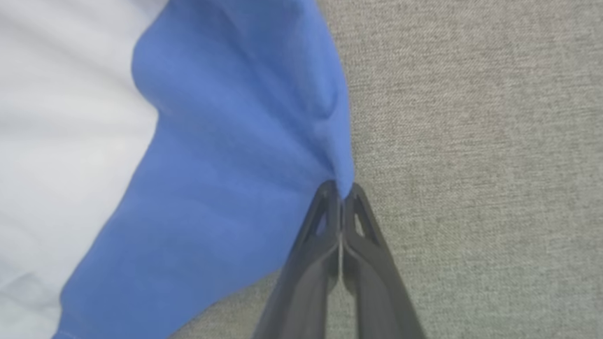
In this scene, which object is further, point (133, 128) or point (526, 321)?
point (133, 128)

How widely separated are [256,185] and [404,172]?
2.23 inches

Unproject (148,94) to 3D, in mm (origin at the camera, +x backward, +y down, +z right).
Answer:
(-142, -30, -61)

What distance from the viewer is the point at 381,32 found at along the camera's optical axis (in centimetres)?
13.0

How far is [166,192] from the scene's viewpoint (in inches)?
5.30

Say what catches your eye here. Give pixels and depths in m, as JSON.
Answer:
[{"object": "blue fabric", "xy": [243, 173], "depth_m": 0.133}]

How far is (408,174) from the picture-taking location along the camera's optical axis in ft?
0.43

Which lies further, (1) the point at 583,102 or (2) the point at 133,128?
(2) the point at 133,128

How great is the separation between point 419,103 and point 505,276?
0.240ft

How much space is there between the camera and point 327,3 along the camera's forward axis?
132 millimetres

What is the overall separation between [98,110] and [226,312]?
0.10 meters

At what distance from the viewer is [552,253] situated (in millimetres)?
122

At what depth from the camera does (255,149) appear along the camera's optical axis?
12.7 centimetres

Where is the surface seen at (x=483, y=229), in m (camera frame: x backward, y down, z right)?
(-0.127, 0.023, 0.069)

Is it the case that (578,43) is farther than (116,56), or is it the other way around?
(116,56)

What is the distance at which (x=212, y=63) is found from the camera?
0.13 metres

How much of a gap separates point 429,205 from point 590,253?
2.40 inches

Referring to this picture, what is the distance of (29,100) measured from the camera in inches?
5.42
